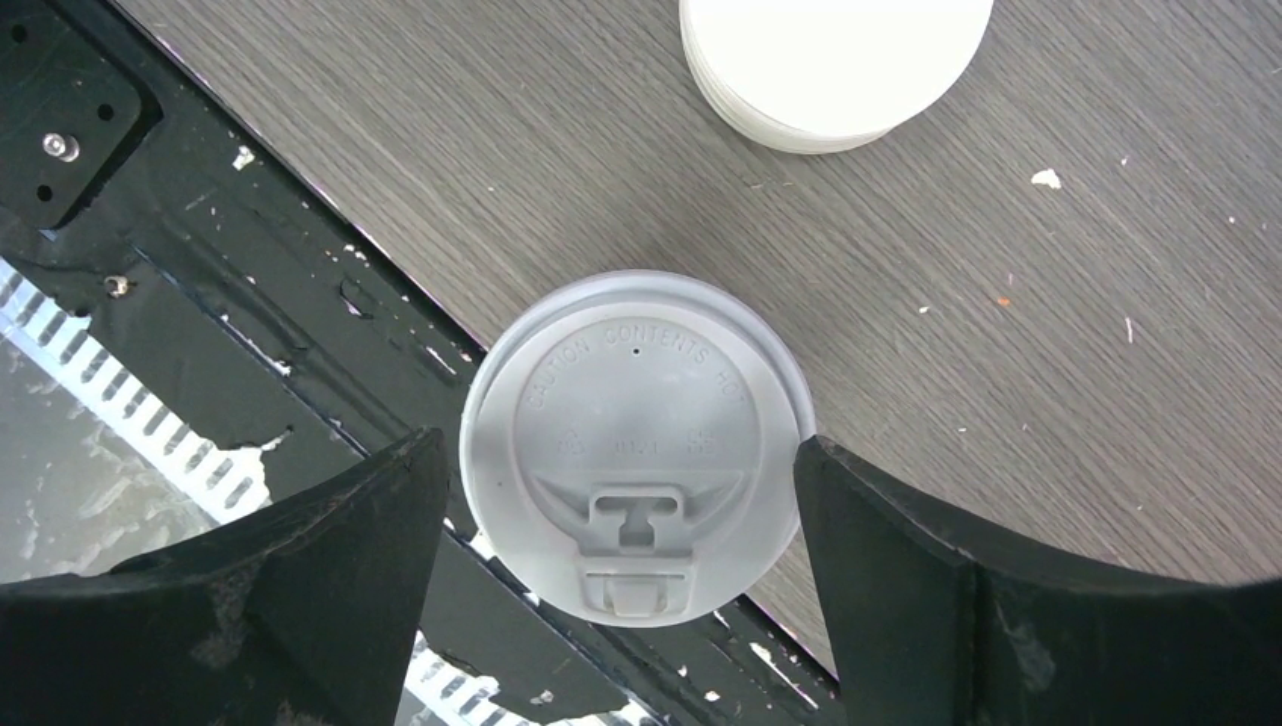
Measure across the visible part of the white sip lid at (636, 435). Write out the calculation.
Real size ~ 8.5 cm
Endpoints: (605, 624), (663, 273)
Apparent size = sqrt((663 - 605)**2 + (624 - 273)**2) = 356 px
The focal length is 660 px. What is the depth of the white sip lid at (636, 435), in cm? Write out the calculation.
Depth = focal length * real size / apparent size = 660 * 8.5 / 356 = 15.8 cm
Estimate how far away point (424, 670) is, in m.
0.28
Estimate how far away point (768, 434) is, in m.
0.15
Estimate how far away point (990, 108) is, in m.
0.23
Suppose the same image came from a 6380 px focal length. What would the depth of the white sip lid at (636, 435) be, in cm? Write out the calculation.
Depth = focal length * real size / apparent size = 6380 * 8.5 / 356 = 152.3 cm
